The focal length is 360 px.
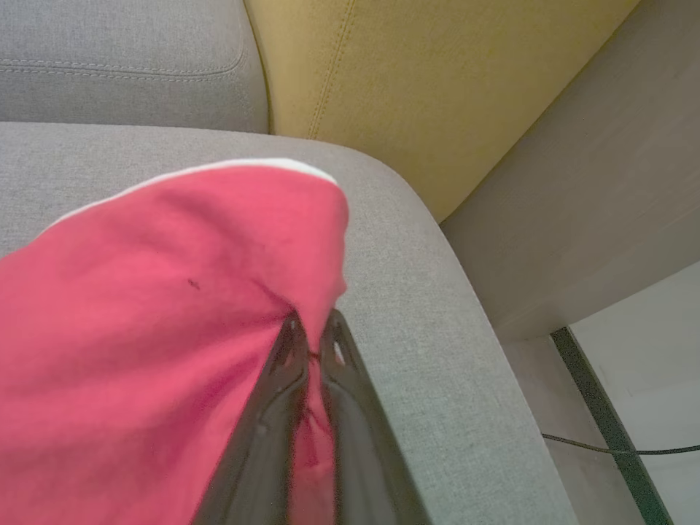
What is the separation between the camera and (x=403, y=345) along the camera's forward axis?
216 millimetres

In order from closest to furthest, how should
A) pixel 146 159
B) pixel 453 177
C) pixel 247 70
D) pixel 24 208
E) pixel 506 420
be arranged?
pixel 24 208
pixel 506 420
pixel 146 159
pixel 247 70
pixel 453 177

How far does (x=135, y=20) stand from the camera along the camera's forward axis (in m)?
0.342

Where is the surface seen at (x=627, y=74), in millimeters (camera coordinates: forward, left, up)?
(393, -276, 188)

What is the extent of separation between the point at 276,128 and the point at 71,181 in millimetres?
268

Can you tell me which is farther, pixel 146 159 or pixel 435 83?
pixel 435 83

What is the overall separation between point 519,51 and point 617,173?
17.3cm

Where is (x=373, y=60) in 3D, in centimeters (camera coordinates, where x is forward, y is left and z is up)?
(33.4, -2.0, 17.7)

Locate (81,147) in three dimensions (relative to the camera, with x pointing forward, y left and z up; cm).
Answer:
(22.3, 17.8, 7.7)

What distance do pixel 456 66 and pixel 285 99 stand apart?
0.174 metres

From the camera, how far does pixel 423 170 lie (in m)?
0.464

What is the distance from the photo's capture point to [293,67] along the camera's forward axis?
37.8 centimetres

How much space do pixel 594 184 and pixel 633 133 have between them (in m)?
0.060

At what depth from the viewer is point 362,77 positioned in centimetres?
34.6

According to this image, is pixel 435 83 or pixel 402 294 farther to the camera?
pixel 435 83

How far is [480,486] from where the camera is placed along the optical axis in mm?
182

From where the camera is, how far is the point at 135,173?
0.222m

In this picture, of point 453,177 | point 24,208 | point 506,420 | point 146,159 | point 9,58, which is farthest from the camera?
point 453,177

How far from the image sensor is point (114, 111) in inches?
12.77

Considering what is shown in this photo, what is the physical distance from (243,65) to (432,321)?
347 mm

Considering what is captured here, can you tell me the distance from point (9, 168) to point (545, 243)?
0.552 meters

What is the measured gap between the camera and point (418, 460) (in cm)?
17.6

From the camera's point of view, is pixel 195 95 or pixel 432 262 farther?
pixel 195 95
